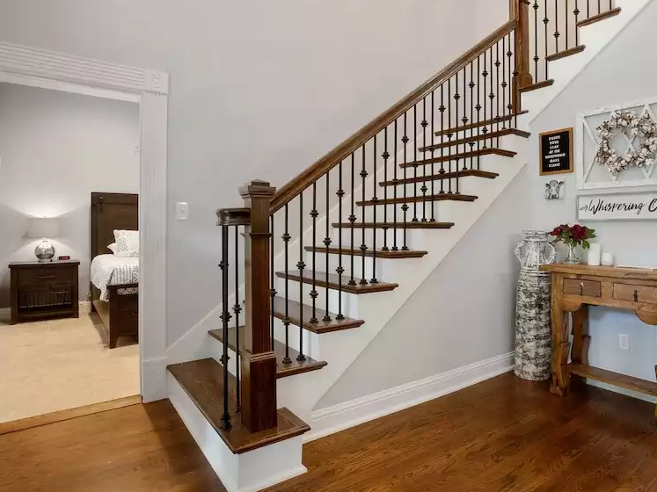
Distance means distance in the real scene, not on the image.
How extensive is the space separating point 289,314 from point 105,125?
5.38 meters

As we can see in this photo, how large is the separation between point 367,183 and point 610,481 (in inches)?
110

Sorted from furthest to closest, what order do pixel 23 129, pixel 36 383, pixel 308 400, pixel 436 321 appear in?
pixel 23 129
pixel 36 383
pixel 436 321
pixel 308 400

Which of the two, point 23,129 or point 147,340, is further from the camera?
point 23,129

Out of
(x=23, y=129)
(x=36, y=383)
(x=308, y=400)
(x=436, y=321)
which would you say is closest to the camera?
(x=308, y=400)

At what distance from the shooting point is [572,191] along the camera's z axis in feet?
10.0

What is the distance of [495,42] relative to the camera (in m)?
3.44

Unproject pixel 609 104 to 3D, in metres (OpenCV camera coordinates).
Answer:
(1.94, -0.98, 2.79)

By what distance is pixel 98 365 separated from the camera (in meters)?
3.79

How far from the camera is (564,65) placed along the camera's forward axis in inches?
120

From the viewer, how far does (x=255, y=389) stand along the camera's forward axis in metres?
2.06

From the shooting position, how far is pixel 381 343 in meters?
2.64

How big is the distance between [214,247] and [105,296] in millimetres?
2055

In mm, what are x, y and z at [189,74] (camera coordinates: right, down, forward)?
(-952, -1201, 3116)

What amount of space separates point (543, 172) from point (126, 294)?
3.83m

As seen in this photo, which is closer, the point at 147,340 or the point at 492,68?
the point at 147,340

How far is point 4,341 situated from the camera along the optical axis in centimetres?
470

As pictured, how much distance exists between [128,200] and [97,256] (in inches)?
36.3

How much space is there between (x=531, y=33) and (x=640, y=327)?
3387 millimetres

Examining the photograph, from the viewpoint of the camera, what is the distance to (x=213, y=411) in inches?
89.7

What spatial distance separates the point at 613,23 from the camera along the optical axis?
109 inches

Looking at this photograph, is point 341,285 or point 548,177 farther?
point 548,177

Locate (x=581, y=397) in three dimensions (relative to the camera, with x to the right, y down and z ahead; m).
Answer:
(1.71, 1.02, 2.78)
